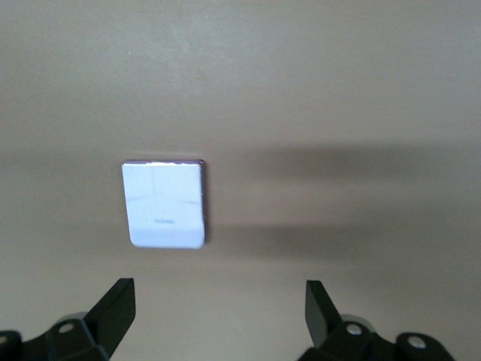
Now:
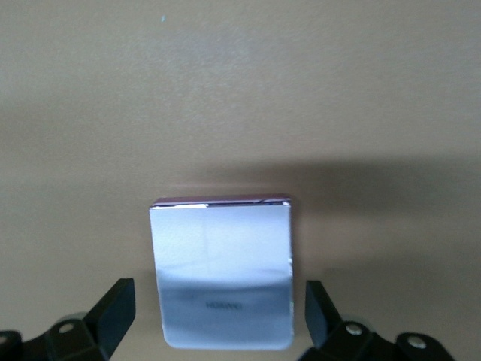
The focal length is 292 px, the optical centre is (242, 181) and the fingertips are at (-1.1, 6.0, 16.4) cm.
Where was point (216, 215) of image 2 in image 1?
[159, 171]
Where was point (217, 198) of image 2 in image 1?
[165, 161]
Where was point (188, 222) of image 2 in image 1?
[144, 174]
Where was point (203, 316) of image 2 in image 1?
[152, 227]
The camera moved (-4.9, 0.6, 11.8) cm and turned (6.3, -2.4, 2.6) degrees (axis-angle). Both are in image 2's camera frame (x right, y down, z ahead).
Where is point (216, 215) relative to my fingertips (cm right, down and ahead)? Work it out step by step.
In image 1: (159, 171)
Lens distortion: small
Without the rotation = (159, 171) rotated by (-6.3, 2.4, -2.6) degrees = (172, 207)
Disparity in x = 172 - 216 = -44 px
Pixels from centre = 172 - 242 = -70 px
Depth = (focal length · move right - pixels from centre · move ahead) / disparity = (292 · (-4.9) - (-70) · 11.8) / (-44) = (-1430.8 - (-826)) / (-44) = -604.8 / (-44) = 13.7 cm
Right of the camera = (x - centre x) · depth / focal length = (216 - 242) · 13.7 / 292 = -1.2 cm
Down from the camera = (y - centre y) · depth / focal length = (215 - 181) · 13.7 / 292 = 1.6 cm
From the fingertips = (right, down, depth) - fingertips = (-1.2, 1.6, 13.7) - (-1.1, 6.0, 16.4) = (-0.1, -4.4, -2.7) cm
Between the fingers? no
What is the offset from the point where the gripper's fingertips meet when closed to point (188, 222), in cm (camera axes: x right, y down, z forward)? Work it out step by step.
In image 1: (144, 174)
Lens distortion: small
Without the rotation = (144, 174) rotated by (-6.3, 2.4, -2.6) degrees = (158, 210)
Disparity in x = 158 - 188 = -30 px
Pixels from centre = 158 - 242 = -84 px
Depth = (focal length · move right - pixels from centre · move ahead) / disparity = (292 · (-4.9) - (-84) · 11.8) / (-30) = (-1430.8 - (-991.2)) / (-30) = -439.6 / (-30) = 14.7 cm
Right of the camera = (x - centre x) · depth / focal length = (188 - 242) · 14.7 / 292 = -2.7 cm
Down from the camera = (y - centre y) · depth / focal length = (222 - 181) · 14.7 / 292 = 2.1 cm
From the fingertips = (right, down, depth) - fingertips = (-2.7, 2.1, 14.7) - (-1.1, 6.0, 16.4) = (-1.6, -3.9, -1.7) cm
Between the fingers? no
